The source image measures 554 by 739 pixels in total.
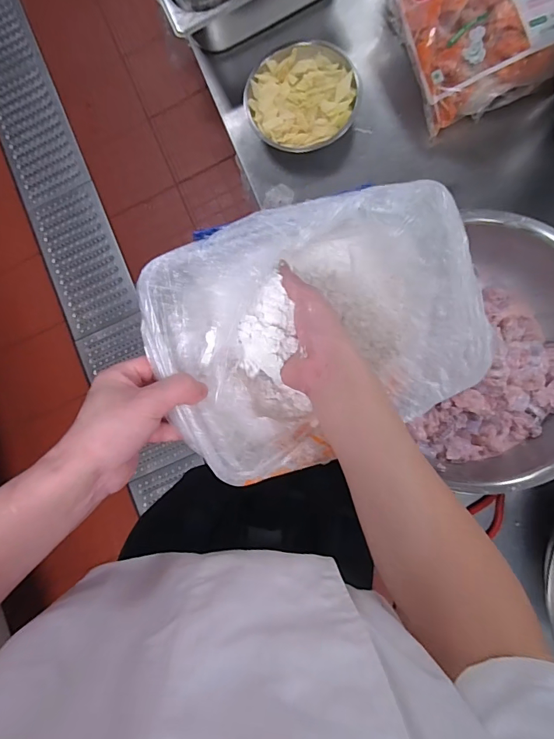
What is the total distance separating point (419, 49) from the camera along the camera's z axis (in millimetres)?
604

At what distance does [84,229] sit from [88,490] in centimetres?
150.2

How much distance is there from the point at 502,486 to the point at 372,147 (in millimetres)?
550

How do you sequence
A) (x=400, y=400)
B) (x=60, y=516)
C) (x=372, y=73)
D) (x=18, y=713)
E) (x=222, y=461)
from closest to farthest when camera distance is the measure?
(x=18, y=713) < (x=60, y=516) < (x=222, y=461) < (x=400, y=400) < (x=372, y=73)

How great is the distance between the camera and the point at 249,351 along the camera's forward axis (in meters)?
0.390

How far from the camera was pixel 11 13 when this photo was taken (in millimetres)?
1633

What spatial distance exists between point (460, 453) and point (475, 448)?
0.075 ft

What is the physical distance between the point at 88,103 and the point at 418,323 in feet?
5.728

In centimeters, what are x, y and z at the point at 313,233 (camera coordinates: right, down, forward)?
(3.2, -11.8, 35.7)

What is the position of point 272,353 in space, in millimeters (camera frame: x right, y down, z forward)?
(-5, -15, 382)

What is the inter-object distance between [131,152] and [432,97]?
4.124 ft

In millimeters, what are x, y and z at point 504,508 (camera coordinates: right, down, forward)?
(340, 207, 618)

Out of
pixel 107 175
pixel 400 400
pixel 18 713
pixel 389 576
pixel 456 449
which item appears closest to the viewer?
pixel 18 713

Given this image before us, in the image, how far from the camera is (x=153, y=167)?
1.515m

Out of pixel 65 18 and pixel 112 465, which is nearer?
pixel 112 465

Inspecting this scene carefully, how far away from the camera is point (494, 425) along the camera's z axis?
1.888ft

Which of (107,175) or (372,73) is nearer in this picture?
(372,73)

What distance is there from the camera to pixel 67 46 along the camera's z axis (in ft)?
5.186

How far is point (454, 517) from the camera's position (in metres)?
0.299

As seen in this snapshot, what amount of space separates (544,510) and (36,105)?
2.056 meters

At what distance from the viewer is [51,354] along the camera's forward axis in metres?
1.752

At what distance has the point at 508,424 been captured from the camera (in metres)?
0.574
